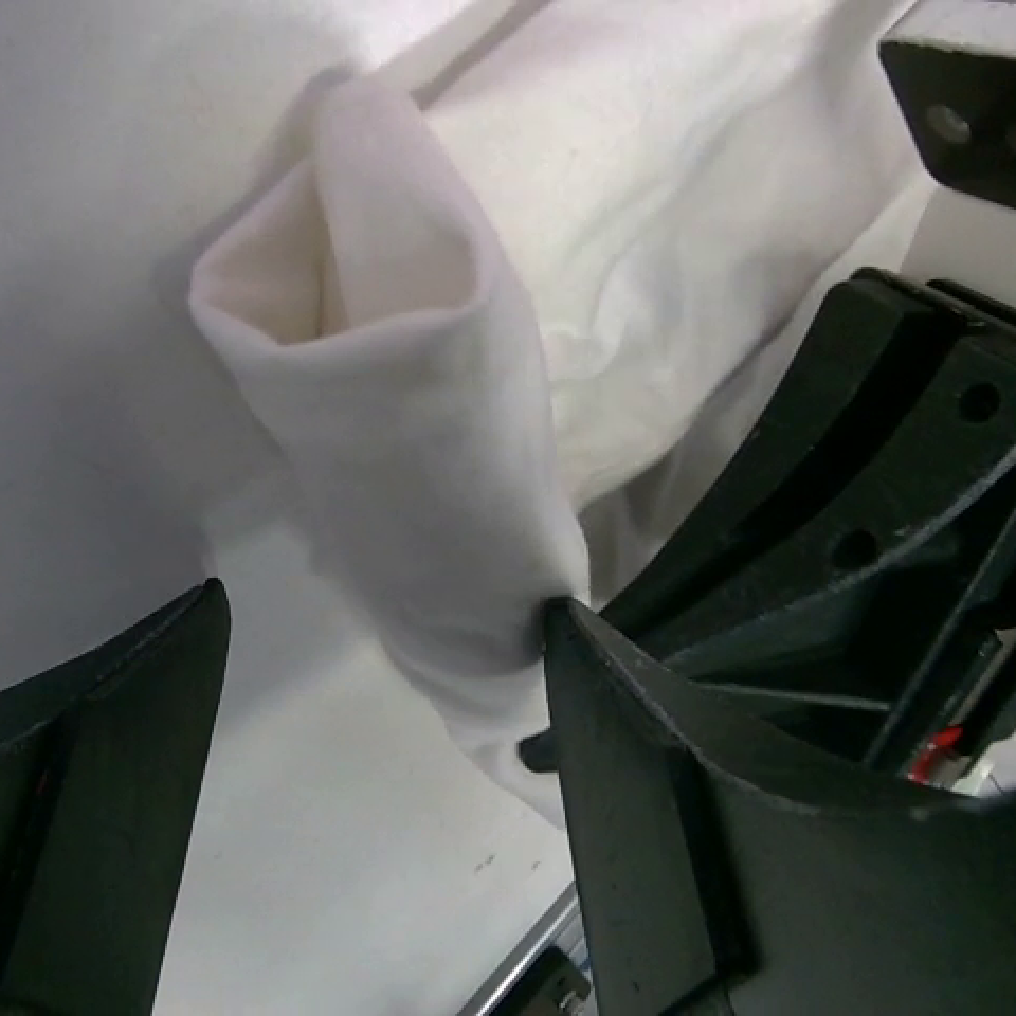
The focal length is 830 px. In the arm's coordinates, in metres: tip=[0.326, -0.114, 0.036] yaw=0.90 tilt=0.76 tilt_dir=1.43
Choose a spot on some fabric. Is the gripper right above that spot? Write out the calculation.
Fabric: at (494, 297)
Spot straight below the gripper: (382, 609)
Error right in the image ≈ 0.005 m
Error up in the image ≈ 0.060 m
Image right, in the arm's axes = (cos(yaw), sin(yaw)) = (cos(0.90), sin(0.90)) = (0.622, 0.783)
Image up, in the arm's axes = (-sin(yaw), cos(yaw)) = (-0.783, 0.622)
Move = error right × image right + error up × image up = 0.005 × (0.622, 0.783) + 0.060 × (-0.783, 0.622) = (-0.044, 0.041) m
Target = tip + move = (0.326, -0.114) + (-0.044, 0.041) = (0.282, -0.073) m
Distance to move = √((-0.044)² + 0.041²) = 0.060 m
Lined up (within 0.02 m)? 0.060 ≥ 0.02, so no
